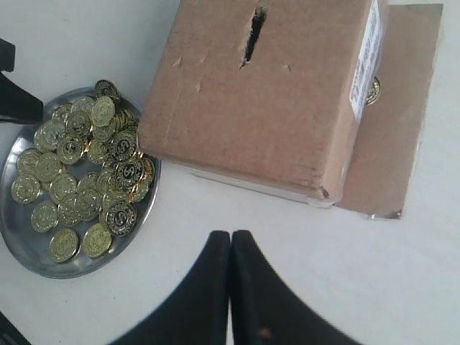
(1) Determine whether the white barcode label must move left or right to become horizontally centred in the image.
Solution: left
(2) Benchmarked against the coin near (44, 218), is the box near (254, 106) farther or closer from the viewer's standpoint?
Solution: closer
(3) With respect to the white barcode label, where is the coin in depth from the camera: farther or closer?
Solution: farther
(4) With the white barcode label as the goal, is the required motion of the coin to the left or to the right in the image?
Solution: right
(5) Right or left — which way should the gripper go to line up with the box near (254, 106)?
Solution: right
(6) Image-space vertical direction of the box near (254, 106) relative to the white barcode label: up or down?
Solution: down
